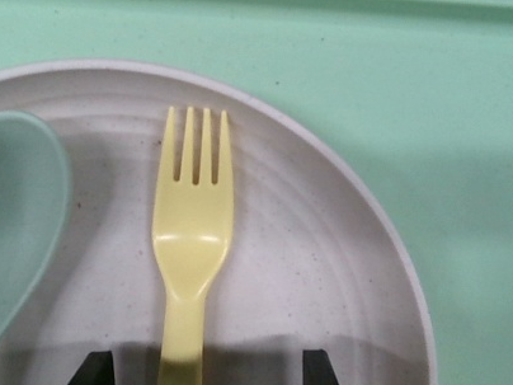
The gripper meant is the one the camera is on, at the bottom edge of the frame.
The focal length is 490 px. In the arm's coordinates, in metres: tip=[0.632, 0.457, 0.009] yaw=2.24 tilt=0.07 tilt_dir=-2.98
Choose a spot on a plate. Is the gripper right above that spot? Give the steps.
Plate: pixel (318, 273)
Going straight down, the gripper lands at: (208, 371)
Gap right in the image: about 0.038 m
Gap up in the image: about 0.031 m
Image right, in the arm's axes = (cos(yaw), sin(yaw)) = (cos(2.24), sin(2.24)) = (-0.620, 0.784)
Image up, in the arm's axes = (-sin(yaw), cos(yaw)) = (-0.784, -0.620)
Move = gap right * image right + gap up * image up = 0.038 * (-0.620, 0.784) + 0.031 * (-0.784, -0.620) = (-0.048, 0.011) m
Target = tip + move = (0.632, 0.457) + (-0.048, 0.011) = (0.584, 0.468) m
Length of the move = sqrt((-0.048)^2 + 0.011^2) = 0.049 m
Lined up (within 0.02 m)? 0.049 >= 0.02, so no
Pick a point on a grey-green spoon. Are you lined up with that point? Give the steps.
Grey-green spoon: pixel (6, 189)
Going straight down, the gripper lands at: (208, 371)
Gap right in the image: about -0.063 m
Gap up in the image: about 0.062 m
Image right, in the arm's axes = (cos(yaw), sin(yaw)) = (cos(2.24), sin(2.24)) = (-0.620, 0.784)
Image up, in the arm's axes = (-sin(yaw), cos(yaw)) = (-0.784, -0.620)
Move = gap right * image right + gap up * image up = -0.063 * (-0.620, 0.784) + 0.062 * (-0.784, -0.620) = (-0.010, -0.088) m
Target = tip + move = (0.632, 0.457) + (-0.010, -0.088) = (0.622, 0.369) m
Length of the move = sqrt((-0.010)^2 + (-0.088)^2) = 0.089 m
Lined up (within 0.02 m)? 0.089 >= 0.02, so no
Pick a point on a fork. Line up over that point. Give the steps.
Fork: pixel (193, 210)
Going straight down, the gripper lands at: (208, 371)
Gap right in the image: about -0.004 m
Gap up in the image: about 0.055 m
Image right, in the arm's axes = (cos(yaw), sin(yaw)) = (cos(2.24), sin(2.24)) = (-0.620, 0.784)
Image up, in the arm's axes = (-sin(yaw), cos(yaw)) = (-0.784, -0.620)
Move = gap right * image right + gap up * image up = -0.004 * (-0.620, 0.784) + 0.055 * (-0.784, -0.620) = (-0.041, -0.037) m
Target = tip + move = (0.632, 0.457) + (-0.041, -0.037) = (0.591, 0.420) m
Length of the move = sqrt((-0.041)^2 + (-0.037)^2) = 0.055 m
Lined up before moving (within 0.02 m)? 0.055 >= 0.02, so no
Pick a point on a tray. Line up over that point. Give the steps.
Tray: pixel (486, 114)
Going straight down, the gripper lands at: (208, 371)
Gap right in the image: about 0.101 m
Gap up in the image: about 0.086 m
Image right, in the arm's axes = (cos(yaw), sin(yaw)) = (cos(2.24), sin(2.24)) = (-0.620, 0.784)
Image up, in the arm's axes = (-sin(yaw), cos(yaw)) = (-0.784, -0.620)
Move = gap right * image right + gap up * image up = 0.101 * (-0.620, 0.784) + 0.086 * (-0.784, -0.620) = (-0.130, 0.026) m
Target = tip + move = (0.632, 0.457) + (-0.130, 0.026) = (0.502, 0.483) m
Length of the move = sqrt((-0.130)^2 + 0.026^2) = 0.133 m
Lined up before moving (within 0.02 m)? 0.133 >= 0.02, so no
